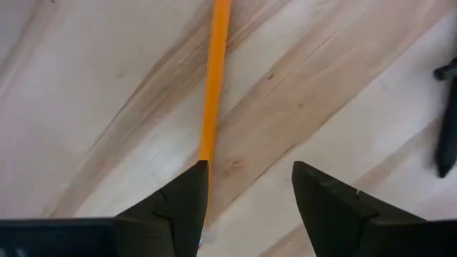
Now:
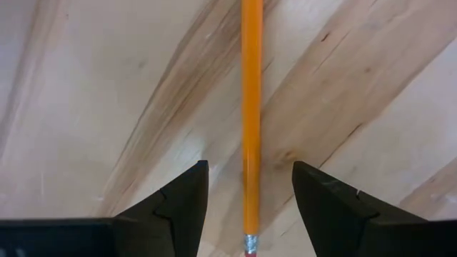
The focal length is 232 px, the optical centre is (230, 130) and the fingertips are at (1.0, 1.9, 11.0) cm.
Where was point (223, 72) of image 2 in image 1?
[189, 92]
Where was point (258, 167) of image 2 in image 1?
[212, 170]
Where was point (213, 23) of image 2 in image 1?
[186, 51]
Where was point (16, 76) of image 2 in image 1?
[4, 63]
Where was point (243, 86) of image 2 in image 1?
[204, 105]
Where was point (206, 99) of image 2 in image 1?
[173, 111]
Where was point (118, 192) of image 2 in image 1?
[84, 179]
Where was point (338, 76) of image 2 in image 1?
[279, 106]
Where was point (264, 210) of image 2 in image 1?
[212, 208]
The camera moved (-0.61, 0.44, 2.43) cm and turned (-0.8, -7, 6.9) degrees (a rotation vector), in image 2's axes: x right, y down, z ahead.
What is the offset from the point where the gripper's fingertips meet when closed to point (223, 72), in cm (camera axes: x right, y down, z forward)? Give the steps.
In image 1: (189, 92)
Lens distortion: small
Without the rotation = (189, 92) rotated by (0.8, 7, -6.9) degrees = (213, 93)
Disparity in y = 93 - 72 = 21 px
Pixels from centre = 93 - 130 = -37 px
Depth = (focal length × move down - pixels from centre × move ahead) / disparity = (232 × 0.44 - (-37) × 2.43) / 21 = (102.08 - (-89.91)) / 21 = 191.99 / 21 = 9.1 cm
Right of the camera = (x - centre x) × depth / focal length = (223 - 230) × 9.1 / 232 = -0.3 cm
Down from the camera = (y - centre y) × depth / focal length = (72 - 130) × 9.1 / 232 = -2.3 cm
Offset = (right, down, depth) - fingertips = (-0.3, -2.3, 9.1) - (1.0, 1.9, 11.0) = (-1.3, -4.2, -1.9) cm
Would the fingertips close on that exact spot? no
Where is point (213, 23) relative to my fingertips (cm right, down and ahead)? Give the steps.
In image 1: (186, 51)
Lens distortion: small
Without the rotation = (186, 51) rotated by (0.8, 7, -6.9) degrees = (205, 53)
Disparity in y = 53 - 23 = 30 px
Pixels from centre = 53 - 130 = -77 px
Depth = (focal length × move down - pixels from centre × move ahead) / disparity = (232 × 0.44 - (-77) × 2.43) / 30 = (102.08 - (-187.11)) / 30 = 289.19 / 30 = 9.6 cm
Right of the camera = (x - centre x) × depth / focal length = (213 - 230) × 9.6 / 232 = -0.7 cm
Down from the camera = (y - centre y) × depth / focal length = (23 - 130) × 9.6 / 232 = -4.4 cm
Offset = (right, down, depth) - fingertips = (-0.7, -4.4, 9.6) - (1.0, 1.9, 11.0) = (-1.7, -6.3, -1.4) cm
Would the fingertips close on that exact spot? no
